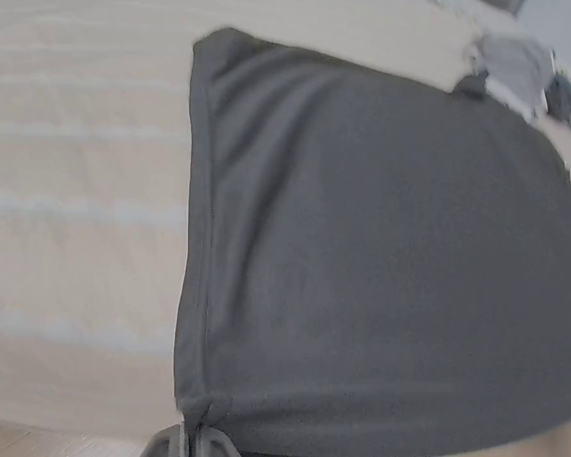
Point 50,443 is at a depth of 372 millimeters.
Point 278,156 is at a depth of 234 millimeters.
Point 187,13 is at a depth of 416 millimeters.
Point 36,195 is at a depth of 168 millimeters.
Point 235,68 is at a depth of 319 millimeters.
